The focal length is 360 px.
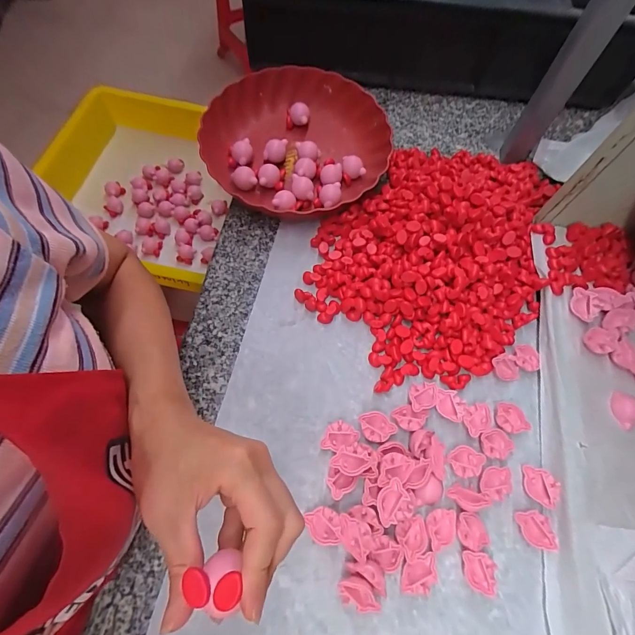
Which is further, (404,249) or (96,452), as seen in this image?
(404,249)

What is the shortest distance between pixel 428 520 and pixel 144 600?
0.251 meters

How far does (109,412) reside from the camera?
221mm

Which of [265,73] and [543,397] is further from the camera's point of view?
[265,73]

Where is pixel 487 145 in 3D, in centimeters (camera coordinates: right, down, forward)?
(25.5, -25.9, 53.7)

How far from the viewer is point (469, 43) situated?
19.88 inches

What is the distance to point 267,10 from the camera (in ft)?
1.697

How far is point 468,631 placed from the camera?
301mm

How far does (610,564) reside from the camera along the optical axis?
0.299 metres

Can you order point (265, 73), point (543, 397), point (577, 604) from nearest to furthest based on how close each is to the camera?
point (577, 604) → point (543, 397) → point (265, 73)

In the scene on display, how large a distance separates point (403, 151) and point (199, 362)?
402 mm

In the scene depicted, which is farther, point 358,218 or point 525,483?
point 358,218

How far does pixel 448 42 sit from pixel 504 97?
14.0 cm

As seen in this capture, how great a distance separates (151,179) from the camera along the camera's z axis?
0.791m

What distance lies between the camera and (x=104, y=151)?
2.899 ft

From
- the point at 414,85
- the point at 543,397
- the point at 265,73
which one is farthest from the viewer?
the point at 414,85

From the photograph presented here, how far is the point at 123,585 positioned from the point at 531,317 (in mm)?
485

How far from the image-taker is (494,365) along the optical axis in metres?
0.383

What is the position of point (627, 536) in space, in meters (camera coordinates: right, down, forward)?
(0.267, 0.189, 0.308)

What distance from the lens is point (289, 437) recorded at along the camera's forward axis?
0.359 meters

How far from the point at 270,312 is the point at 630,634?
41.5 cm

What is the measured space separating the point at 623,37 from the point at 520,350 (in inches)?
18.79

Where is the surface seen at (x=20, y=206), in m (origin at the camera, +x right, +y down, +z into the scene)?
(-0.171, -0.064, 0.206)
